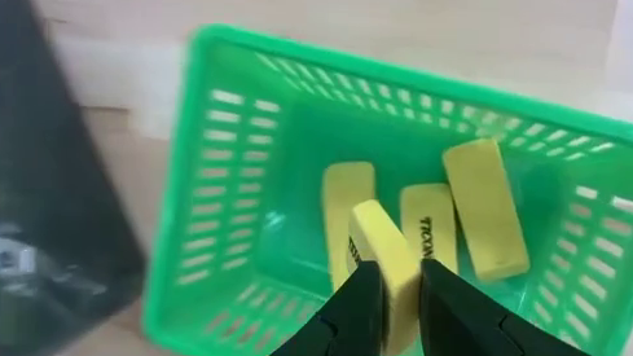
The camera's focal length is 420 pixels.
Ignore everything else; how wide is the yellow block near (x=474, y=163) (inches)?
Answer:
0.9 inches
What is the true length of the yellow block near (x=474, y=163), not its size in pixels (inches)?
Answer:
2.3 inches
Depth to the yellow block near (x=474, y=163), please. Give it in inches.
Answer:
6.8 inches
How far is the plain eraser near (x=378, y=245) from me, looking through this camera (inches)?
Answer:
4.5 inches
